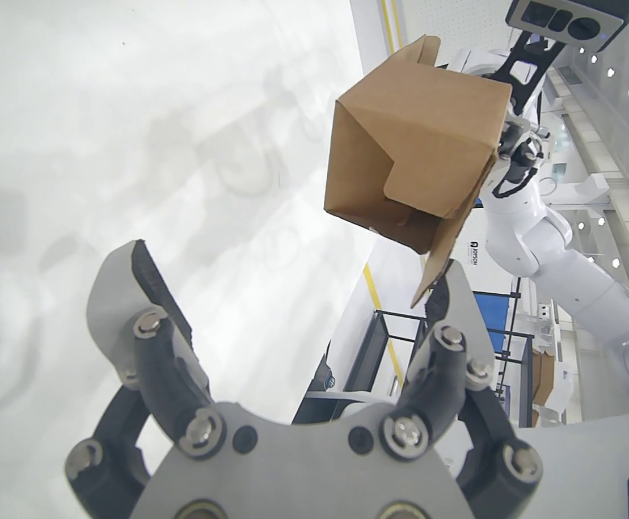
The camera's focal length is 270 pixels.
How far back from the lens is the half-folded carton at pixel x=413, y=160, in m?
0.135
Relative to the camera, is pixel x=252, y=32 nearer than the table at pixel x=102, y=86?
no
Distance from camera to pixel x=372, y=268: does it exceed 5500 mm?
no
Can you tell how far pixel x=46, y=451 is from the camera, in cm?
15.2
